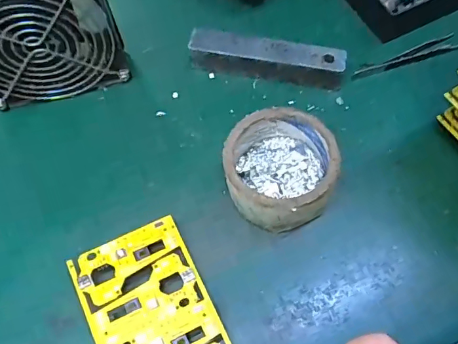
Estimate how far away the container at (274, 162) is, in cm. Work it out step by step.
Endpoints: (281, 107), (281, 232)
Actual span ≈ 9.8 cm
Span in pixels = 232 − 107 = 125 px
Focal length ≈ 430 px
Distance from the camera = focal length × actual span ÷ span in pixels = 430 × 9.8 ÷ 125 = 33.7 cm
